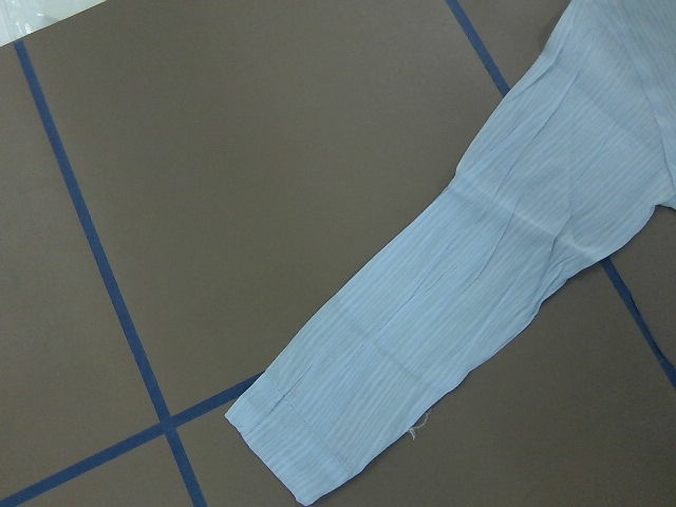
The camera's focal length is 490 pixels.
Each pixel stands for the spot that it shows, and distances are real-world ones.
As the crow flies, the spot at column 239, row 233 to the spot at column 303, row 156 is 9 centimeters.
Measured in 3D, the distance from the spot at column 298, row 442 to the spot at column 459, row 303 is 18 centimeters.
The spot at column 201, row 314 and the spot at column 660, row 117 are 46 centimeters apart.
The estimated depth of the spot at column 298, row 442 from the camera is 41 centimeters.
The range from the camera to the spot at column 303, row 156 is 45 centimeters.
